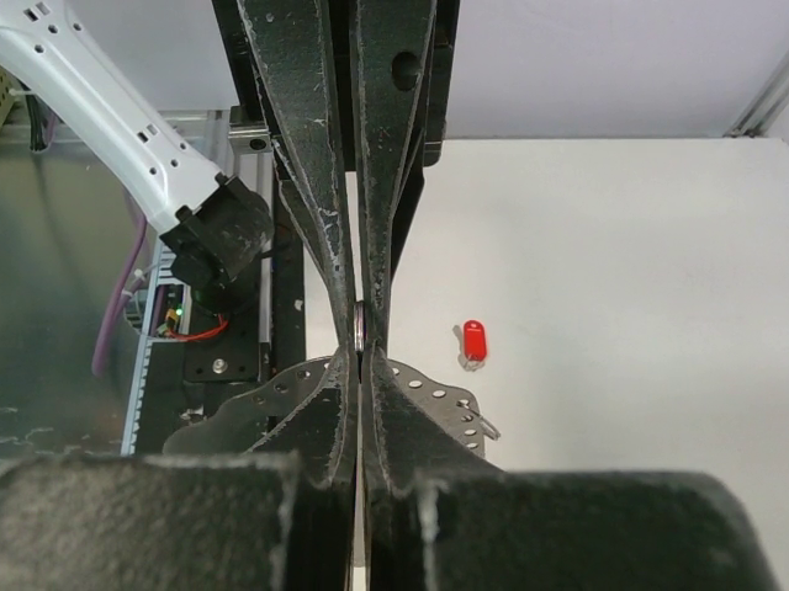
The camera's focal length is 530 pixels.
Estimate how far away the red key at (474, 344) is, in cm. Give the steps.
Real size ~ 4.4 cm
Endpoints: (474, 320), (474, 361)
Apparent size = 361 - 320 = 41 px
Depth = focal length * real size / apparent size = 530 * 4.4 / 41 = 56.9 cm
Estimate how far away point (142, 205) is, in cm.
43.3
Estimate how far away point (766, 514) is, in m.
0.472
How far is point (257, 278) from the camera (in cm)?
55.0
